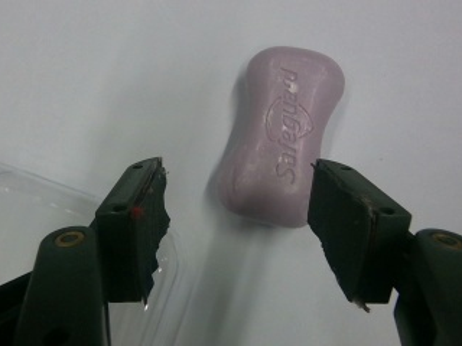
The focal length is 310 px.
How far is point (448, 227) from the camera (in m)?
0.16
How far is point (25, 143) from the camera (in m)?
0.19
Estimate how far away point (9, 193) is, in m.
0.18
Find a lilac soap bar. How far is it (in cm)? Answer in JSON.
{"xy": [295, 82], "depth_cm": 15.0}
